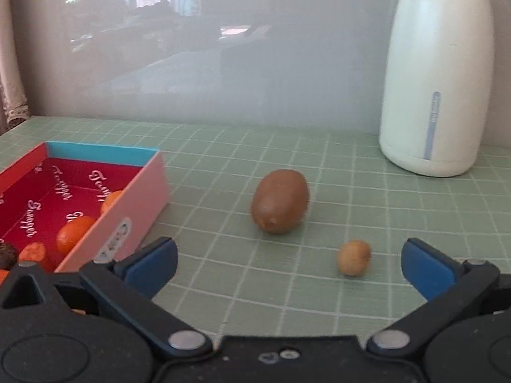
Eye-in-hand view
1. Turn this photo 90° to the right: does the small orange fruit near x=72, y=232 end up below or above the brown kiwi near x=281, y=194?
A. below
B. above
B
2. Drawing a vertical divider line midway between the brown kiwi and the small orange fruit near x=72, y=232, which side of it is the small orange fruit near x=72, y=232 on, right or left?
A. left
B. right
A
